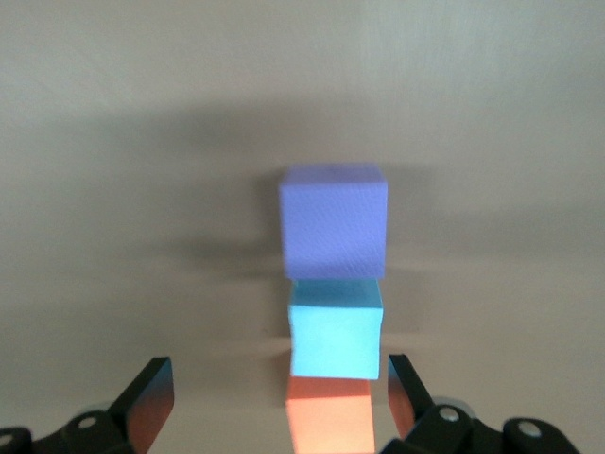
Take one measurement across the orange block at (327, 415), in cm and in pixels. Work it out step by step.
True size ≈ 6.5 cm
Endpoints: (287, 415), (371, 415)
Size in the image = 371 - 287 = 84 px
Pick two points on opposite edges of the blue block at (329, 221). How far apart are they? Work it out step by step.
True size ≈ 6.3 cm
Endpoints: (282, 222), (386, 220)
Size in the image = √((386 - 282)² + (222 - 220)²) = 104 px
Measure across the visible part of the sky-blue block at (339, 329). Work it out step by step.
True size ≈ 5.6 cm
Endpoints: (291, 329), (380, 329)
Size in the image = 380 - 291 = 89 px
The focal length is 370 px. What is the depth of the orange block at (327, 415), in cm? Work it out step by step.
Depth = focal length × true size / size in the image = 370 × 6.5 / 84 = 28.6 cm
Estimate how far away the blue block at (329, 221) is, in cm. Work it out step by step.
Depth = focal length × true size / size in the image = 370 × 6.3 / 104 = 22.4 cm
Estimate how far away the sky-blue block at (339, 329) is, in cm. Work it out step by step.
Depth = focal length × true size / size in the image = 370 × 5.6 / 89 = 23.3 cm
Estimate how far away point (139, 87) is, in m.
0.259
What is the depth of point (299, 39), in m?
0.241
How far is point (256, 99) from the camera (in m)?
0.257
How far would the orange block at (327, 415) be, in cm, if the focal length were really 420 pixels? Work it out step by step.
Depth = focal length × true size / size in the image = 420 × 6.5 / 84 = 32.5 cm
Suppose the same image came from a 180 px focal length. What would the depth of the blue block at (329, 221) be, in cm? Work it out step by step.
Depth = focal length × true size / size in the image = 180 × 6.3 / 104 = 10.9 cm
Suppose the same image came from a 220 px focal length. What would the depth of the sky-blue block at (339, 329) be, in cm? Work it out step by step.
Depth = focal length × true size / size in the image = 220 × 5.6 / 89 = 13.8 cm
